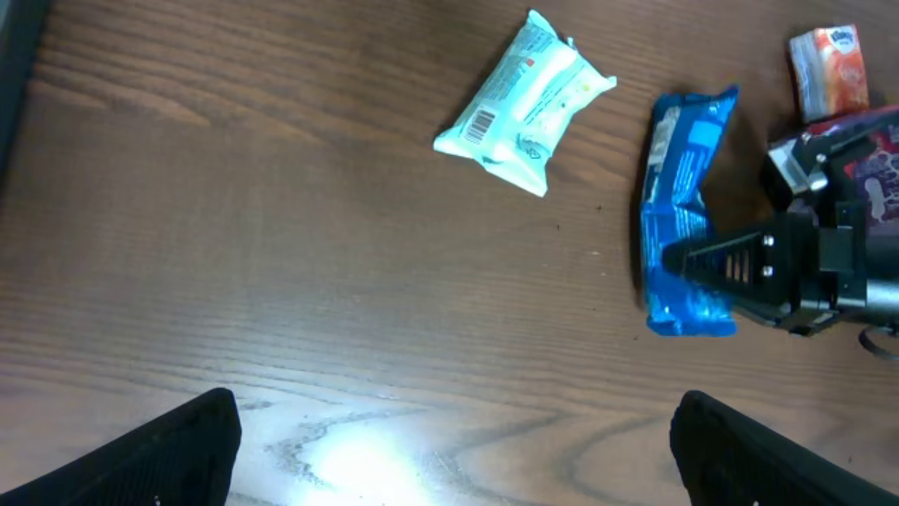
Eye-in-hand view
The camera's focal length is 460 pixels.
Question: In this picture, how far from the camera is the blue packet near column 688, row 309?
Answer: Approximately 33.5 cm.

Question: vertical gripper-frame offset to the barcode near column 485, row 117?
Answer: 1.9 cm up.

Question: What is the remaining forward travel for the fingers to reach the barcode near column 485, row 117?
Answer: Approximately 25.0 cm.

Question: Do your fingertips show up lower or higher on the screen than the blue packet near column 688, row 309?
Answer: Lower.

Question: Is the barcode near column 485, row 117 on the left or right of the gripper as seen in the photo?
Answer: Right.

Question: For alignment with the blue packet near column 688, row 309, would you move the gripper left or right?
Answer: Right.

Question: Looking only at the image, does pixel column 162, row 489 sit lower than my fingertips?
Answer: Yes.

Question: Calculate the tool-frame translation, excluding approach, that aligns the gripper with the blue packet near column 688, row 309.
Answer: 17.4 cm right, then 11.2 cm down.

